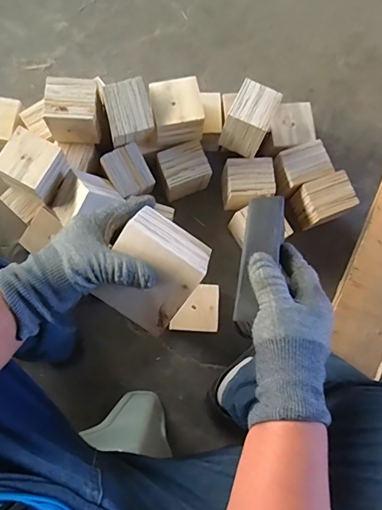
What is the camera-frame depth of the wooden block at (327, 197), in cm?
85.9
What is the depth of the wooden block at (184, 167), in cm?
84.1
